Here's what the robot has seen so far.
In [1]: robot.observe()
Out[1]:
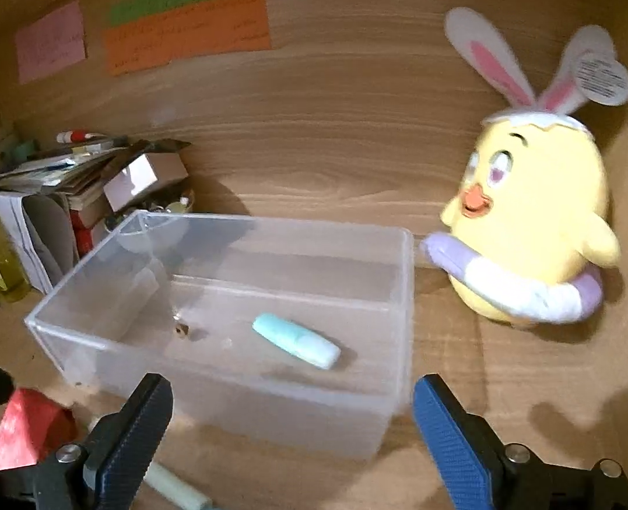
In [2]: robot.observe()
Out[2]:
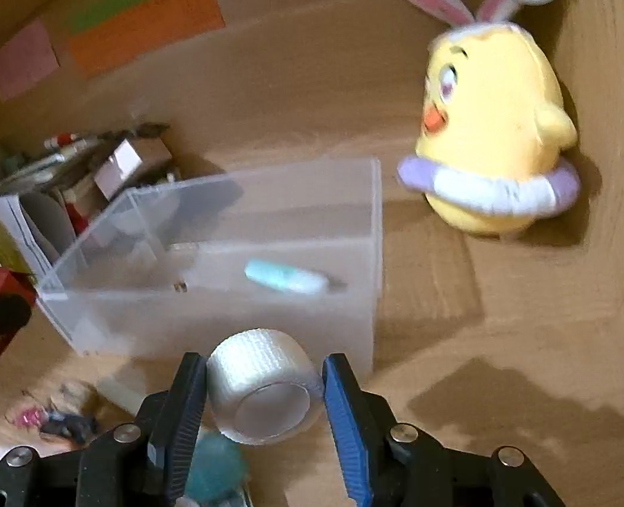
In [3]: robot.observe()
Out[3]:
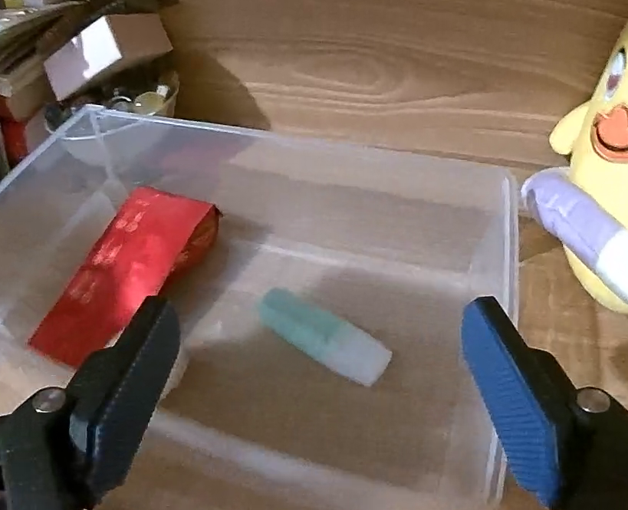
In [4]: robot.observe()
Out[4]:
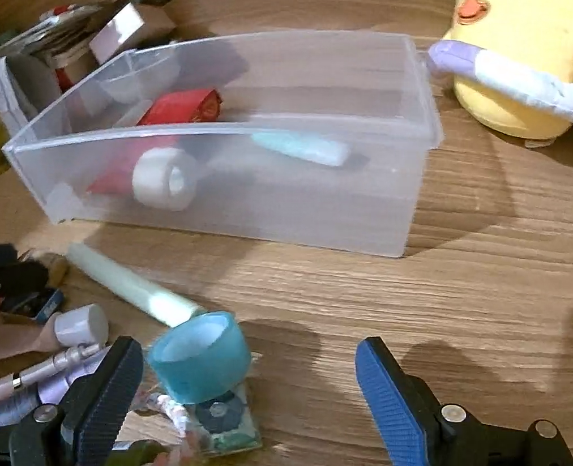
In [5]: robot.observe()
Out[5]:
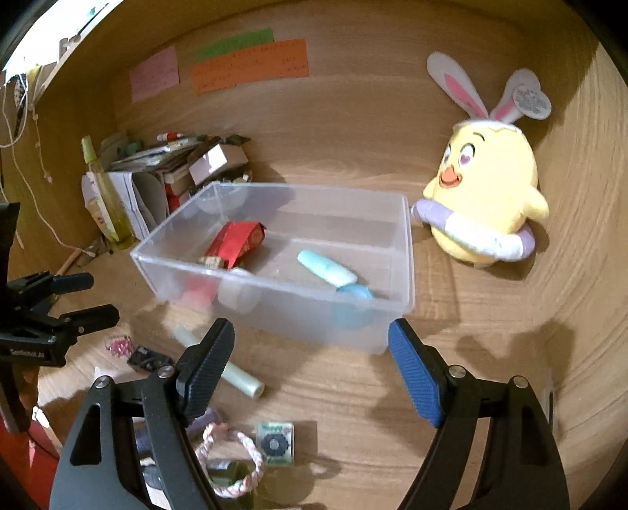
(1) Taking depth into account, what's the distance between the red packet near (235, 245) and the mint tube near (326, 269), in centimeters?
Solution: 11.1 cm
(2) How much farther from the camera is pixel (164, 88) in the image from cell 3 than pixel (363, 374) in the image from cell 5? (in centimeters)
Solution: 12.9 cm
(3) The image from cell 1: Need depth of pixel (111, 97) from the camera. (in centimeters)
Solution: 36.8 cm
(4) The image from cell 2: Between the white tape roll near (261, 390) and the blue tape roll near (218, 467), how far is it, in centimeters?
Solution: 8.0 cm
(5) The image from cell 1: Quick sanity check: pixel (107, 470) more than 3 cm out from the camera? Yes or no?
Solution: yes
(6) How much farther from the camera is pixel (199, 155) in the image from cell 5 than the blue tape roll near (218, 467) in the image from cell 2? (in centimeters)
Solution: 16.9 cm
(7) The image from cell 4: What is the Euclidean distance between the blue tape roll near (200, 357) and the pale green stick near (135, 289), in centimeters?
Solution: 7.1 cm
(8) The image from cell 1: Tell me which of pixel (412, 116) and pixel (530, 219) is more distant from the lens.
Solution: pixel (412, 116)
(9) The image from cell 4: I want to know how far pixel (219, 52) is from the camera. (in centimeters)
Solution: 26.5 cm
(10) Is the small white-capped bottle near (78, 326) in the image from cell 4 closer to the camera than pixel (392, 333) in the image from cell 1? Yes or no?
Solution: yes
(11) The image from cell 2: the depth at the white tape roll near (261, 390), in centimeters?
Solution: 10.6 cm
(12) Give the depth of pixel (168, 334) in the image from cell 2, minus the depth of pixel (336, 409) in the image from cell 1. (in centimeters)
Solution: 6.0 cm
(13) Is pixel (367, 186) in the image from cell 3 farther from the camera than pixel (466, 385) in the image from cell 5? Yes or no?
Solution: yes
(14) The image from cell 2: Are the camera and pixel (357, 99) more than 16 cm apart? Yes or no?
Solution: yes
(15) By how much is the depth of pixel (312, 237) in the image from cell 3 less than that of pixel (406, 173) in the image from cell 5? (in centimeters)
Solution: 5.6 cm
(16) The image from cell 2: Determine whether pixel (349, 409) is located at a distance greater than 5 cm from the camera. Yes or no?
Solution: yes
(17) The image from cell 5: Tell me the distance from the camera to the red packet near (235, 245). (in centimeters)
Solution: 27.8 cm
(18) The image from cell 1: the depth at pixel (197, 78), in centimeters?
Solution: 34.7 cm
